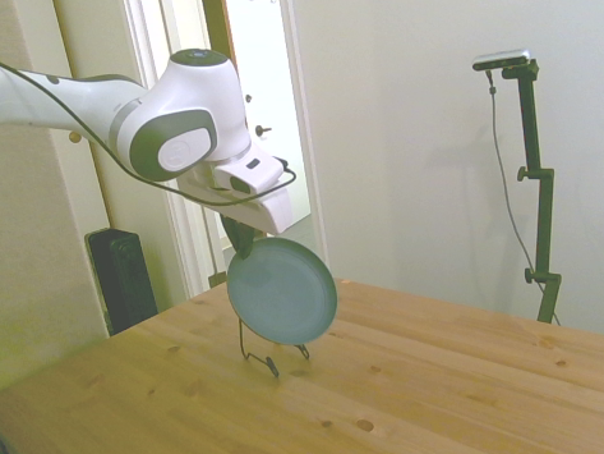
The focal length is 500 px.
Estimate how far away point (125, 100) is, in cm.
59.7
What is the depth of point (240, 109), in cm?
64.9
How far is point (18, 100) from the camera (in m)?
0.545
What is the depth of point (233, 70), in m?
0.625
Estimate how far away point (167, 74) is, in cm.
59.4
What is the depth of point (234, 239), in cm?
80.9
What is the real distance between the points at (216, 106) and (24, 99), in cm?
20.5
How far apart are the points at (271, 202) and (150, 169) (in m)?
0.169
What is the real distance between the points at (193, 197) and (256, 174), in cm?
16.3
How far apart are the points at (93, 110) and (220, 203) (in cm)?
21.8
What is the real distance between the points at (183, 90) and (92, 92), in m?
0.123
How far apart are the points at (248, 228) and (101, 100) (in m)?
0.280
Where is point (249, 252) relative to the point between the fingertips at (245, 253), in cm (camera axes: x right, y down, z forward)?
0.8, -0.3, -0.9
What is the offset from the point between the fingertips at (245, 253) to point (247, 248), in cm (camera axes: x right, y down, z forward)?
0.7, -1.1, -2.4
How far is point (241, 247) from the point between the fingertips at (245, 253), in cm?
3.2
